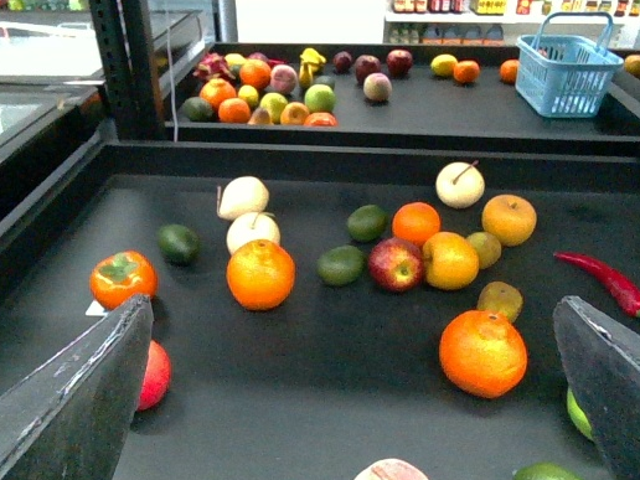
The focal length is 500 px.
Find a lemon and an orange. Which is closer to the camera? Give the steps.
Lemon: pixel (442, 66), depth ≈ 158.9 cm
Orange: pixel (480, 346), depth ≈ 54.8 cm
Comparison: 54.8 < 158.9
Closer: orange
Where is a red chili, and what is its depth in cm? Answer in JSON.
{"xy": [629, 297], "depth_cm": 69.0}
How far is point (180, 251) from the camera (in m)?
0.78
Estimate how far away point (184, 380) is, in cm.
60.7
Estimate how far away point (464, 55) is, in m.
1.69
